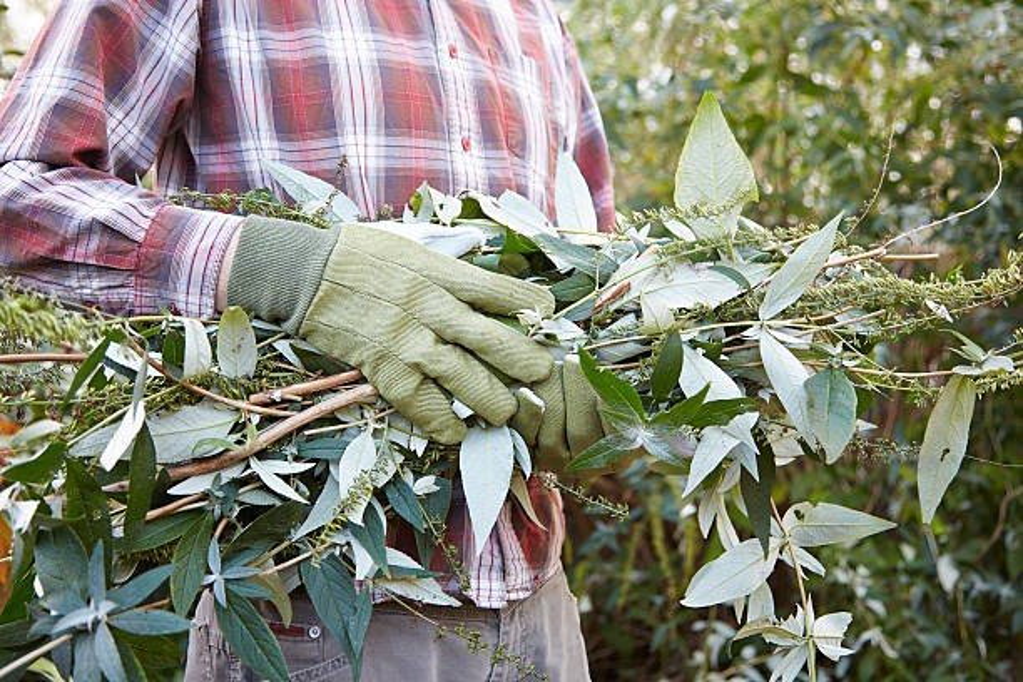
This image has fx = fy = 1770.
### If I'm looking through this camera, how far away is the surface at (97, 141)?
1.32 metres

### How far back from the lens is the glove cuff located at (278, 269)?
1.25 metres

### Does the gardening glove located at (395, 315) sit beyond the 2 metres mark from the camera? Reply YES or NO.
NO

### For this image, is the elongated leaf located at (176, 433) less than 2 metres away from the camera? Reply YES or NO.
YES

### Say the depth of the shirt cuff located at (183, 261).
1.27 metres

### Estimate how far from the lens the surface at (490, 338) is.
1.24 metres

